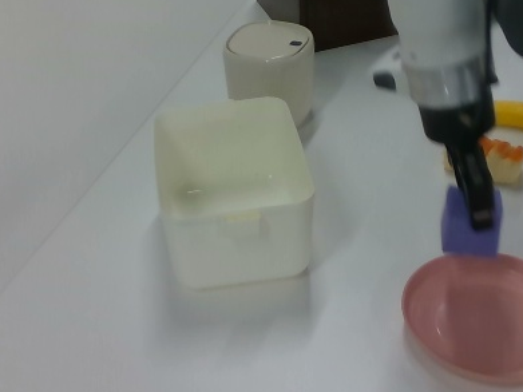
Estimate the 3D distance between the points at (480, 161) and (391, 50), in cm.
15.1
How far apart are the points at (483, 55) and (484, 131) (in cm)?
8.8
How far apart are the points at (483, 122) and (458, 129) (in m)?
0.027
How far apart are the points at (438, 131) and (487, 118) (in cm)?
5.1
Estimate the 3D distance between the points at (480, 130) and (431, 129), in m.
0.049
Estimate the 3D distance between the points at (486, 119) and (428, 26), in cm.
13.3
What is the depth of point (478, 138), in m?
0.831
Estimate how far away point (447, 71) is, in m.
0.778
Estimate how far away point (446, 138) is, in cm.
83.7
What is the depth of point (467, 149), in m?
0.837
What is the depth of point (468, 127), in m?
0.823
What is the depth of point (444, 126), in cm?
82.7
